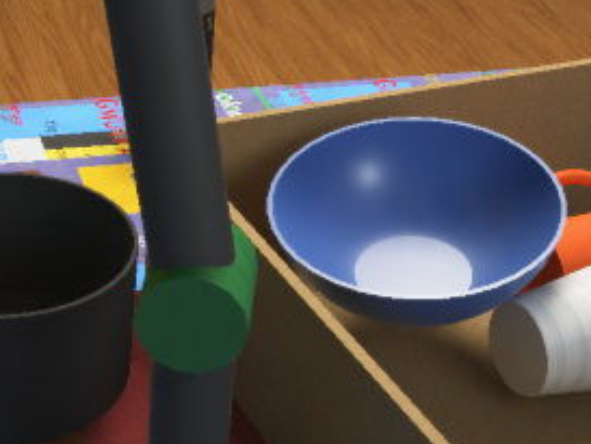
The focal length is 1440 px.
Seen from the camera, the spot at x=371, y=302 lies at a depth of 869 mm.
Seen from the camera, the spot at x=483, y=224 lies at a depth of 988 mm.
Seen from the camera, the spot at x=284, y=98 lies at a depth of 1296 mm.
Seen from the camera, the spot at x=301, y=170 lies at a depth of 977 mm.
